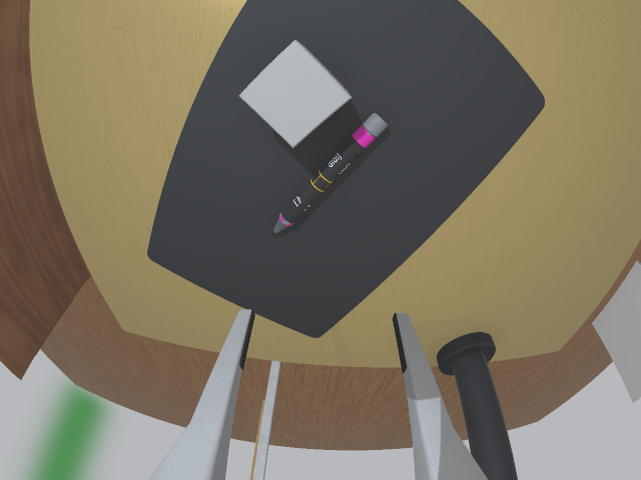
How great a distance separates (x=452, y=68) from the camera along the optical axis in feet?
0.521

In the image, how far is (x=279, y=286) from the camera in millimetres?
287

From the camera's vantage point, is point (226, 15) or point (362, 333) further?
point (362, 333)

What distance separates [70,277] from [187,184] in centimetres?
46.7

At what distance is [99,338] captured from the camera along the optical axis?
1944 mm

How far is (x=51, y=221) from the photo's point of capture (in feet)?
1.173

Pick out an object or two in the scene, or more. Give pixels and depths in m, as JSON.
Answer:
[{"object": "marker", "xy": [331, 171], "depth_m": 0.199}, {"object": "block", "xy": [294, 93], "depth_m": 0.139}]

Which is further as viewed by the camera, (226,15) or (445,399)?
(445,399)

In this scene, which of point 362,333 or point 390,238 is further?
point 362,333

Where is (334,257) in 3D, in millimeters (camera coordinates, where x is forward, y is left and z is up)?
(262, -13, -16)

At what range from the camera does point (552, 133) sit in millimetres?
174

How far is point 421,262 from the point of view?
262 millimetres

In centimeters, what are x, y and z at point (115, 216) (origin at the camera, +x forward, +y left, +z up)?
(24.6, 22.1, 2.5)

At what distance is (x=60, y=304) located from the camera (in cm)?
38.2

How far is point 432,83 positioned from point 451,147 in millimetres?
53

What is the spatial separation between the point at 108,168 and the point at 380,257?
0.281 metres

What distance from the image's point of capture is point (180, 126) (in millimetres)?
193

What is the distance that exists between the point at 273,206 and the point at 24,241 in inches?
18.92
